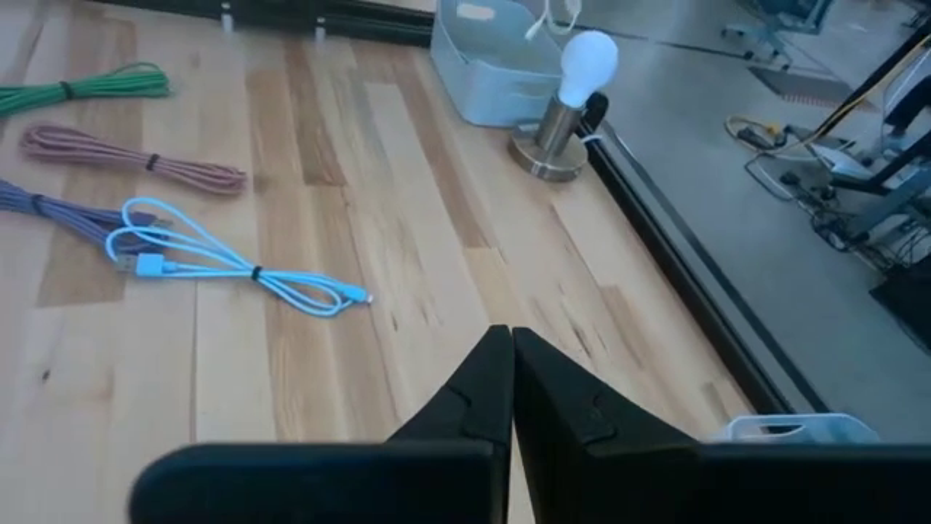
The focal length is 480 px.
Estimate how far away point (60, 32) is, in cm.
46.9
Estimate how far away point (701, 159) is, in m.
2.75
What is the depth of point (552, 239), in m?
0.50
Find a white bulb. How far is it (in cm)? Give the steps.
Location: (589, 53)
Edges: (586, 99), (592, 31)
Apparent size = √((592 − 586)² + (99 − 31)²) = 68 px
True size ≈ 6.7 cm
Depth = focal length × true size / apparent size = 480 × 6.7 / 68 = 47.3 cm
